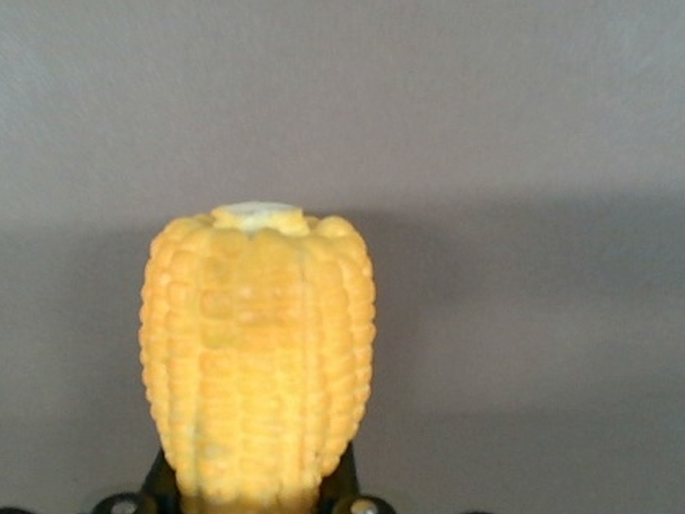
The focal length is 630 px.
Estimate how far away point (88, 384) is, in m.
0.186
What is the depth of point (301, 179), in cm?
17.5
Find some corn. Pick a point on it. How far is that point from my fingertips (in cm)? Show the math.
Where the fingertips would meet: at (263, 462), depth ≈ 16.4 cm
Corn: at (256, 335), depth ≈ 12.0 cm
Forward = object depth − fingertip depth = 12.0 − 16.4 = -4.4 cm
Right of the fingertips ≈ 0.2 cm
Down from the fingertips ≈ -4.0 cm
Distance = √(forward² + right² + down²) = √((-4.4)² + 0.2² + (-4.0)²) = 5.9 cm
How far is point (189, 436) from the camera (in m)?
0.123
